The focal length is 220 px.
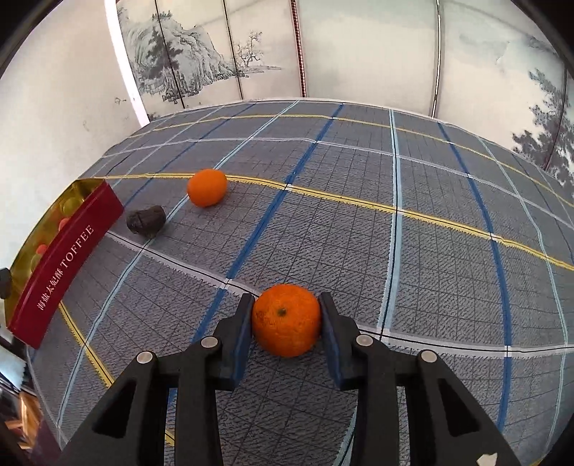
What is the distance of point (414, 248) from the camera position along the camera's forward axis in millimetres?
144

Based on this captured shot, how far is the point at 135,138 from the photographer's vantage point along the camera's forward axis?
0.473 m

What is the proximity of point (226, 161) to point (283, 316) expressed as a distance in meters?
0.226

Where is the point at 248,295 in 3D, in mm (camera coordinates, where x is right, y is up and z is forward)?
(-19, -27, 111)

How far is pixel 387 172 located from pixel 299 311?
186 mm

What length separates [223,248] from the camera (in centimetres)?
16.5

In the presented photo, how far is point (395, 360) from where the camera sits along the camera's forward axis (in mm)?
65

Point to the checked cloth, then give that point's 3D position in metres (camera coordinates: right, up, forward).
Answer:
[394,233], at (0.084, 0.007, 0.156)

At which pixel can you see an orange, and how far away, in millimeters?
(286,325), 93 millimeters

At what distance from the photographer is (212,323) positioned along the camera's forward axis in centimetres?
12.6

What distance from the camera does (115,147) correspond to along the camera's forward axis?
0.488m

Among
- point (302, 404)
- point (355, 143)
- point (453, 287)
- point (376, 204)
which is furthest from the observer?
point (355, 143)

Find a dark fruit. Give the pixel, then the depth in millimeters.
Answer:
[146,222], 166 millimeters

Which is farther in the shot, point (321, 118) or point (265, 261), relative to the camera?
point (321, 118)

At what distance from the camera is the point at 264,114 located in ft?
1.237

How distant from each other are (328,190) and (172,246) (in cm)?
14.8

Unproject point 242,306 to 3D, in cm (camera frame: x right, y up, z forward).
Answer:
(-2.1, -3.0, 10.2)

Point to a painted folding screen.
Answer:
[358, 53]

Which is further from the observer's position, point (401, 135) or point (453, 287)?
point (401, 135)

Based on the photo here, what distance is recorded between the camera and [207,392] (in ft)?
0.168

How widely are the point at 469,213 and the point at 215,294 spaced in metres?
0.236
